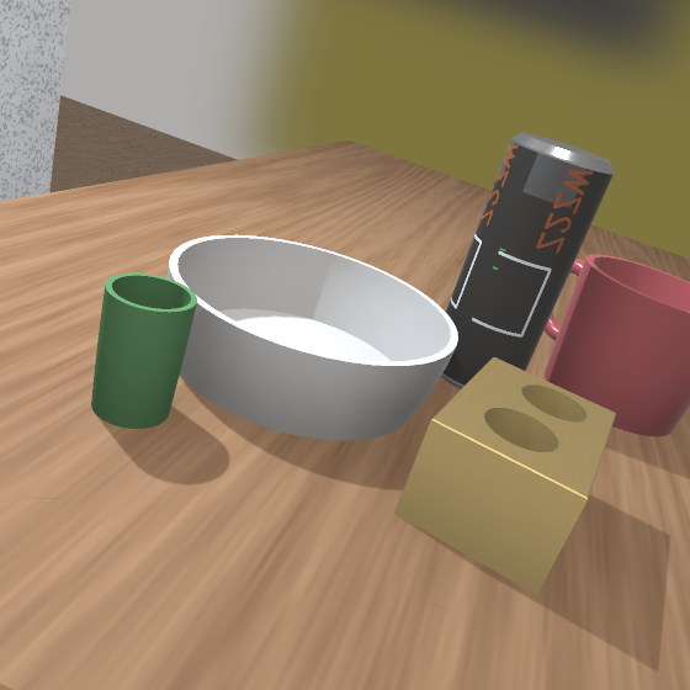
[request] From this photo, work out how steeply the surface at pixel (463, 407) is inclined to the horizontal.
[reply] 0 deg
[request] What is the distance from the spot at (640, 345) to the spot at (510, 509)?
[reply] 7 in
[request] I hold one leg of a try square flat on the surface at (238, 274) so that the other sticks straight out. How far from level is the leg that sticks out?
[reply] 10 deg
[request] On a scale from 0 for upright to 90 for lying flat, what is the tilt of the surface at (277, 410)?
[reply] 13 deg
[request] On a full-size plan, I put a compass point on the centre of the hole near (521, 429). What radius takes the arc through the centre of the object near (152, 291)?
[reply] 6 in
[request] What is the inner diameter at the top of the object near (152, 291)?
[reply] 1 in
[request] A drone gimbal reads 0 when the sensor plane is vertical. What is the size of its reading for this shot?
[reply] 24 deg
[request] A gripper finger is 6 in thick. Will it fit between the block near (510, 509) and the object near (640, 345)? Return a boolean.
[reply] False
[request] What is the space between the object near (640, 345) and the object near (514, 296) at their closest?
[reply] 1 in
